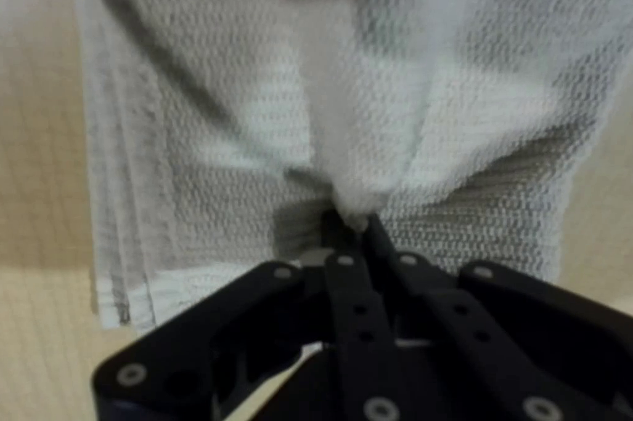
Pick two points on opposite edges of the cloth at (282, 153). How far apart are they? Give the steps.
Real size: about 17.3 cm
Endpoints: (89, 153), (586, 153)
Apparent size = 586 - 89 = 497 px
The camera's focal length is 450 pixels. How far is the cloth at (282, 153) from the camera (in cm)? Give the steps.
Distance from the camera = focal length * real size / apparent size = 450 * 17.3 / 497 = 15.7 cm
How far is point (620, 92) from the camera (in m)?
0.167
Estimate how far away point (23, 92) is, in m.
0.144
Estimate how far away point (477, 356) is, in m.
0.083
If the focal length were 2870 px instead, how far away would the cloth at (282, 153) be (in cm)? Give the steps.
Distance from the camera = focal length * real size / apparent size = 2870 * 17.3 / 497 = 99.9 cm
